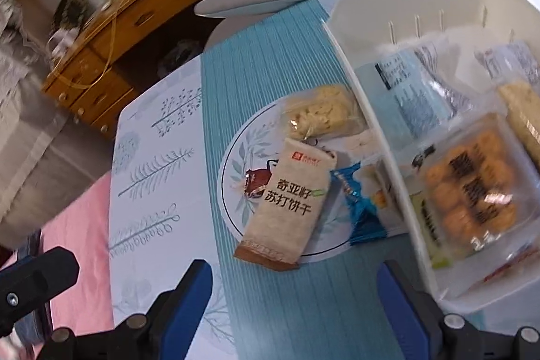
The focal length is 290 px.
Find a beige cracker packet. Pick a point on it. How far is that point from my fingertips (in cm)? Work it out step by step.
Where the fingertips would meet: at (296, 266), depth ~ 12.9 cm
Beige cracker packet: at (287, 207), depth ~ 27.0 cm
Forward = object depth - fingertip depth = 27.0 - 12.9 = 14.1 cm
Right of the fingertips ~ -0.8 cm
Down from the fingertips ~ -1.9 cm
Straight-line distance = sqrt(forward**2 + right**2 + down**2) = sqrt(14.1**2 + (-0.8)**2 + (-1.9)**2) = 14.2 cm
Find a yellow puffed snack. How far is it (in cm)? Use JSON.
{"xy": [321, 112], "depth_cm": 28.7}
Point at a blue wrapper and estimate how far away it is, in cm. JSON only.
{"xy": [361, 203], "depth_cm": 24.3}
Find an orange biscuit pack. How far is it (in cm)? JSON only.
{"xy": [471, 188], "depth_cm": 17.2}
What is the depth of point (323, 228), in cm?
27.0
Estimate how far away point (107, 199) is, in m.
0.595
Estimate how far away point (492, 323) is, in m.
0.183
